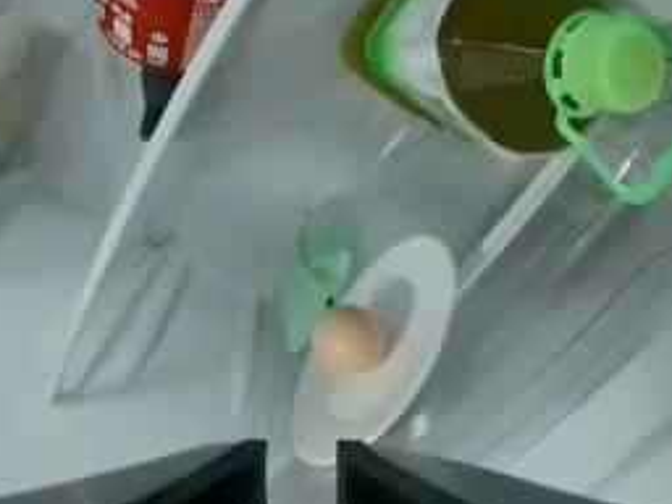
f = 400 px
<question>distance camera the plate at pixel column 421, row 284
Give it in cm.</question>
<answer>22.0 cm</answer>
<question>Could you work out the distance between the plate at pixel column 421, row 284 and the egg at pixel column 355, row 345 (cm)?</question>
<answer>5.1 cm</answer>
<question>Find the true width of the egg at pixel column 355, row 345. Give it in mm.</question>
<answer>45 mm</answer>
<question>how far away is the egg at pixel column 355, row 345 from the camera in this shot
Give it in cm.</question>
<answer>21.5 cm</answer>
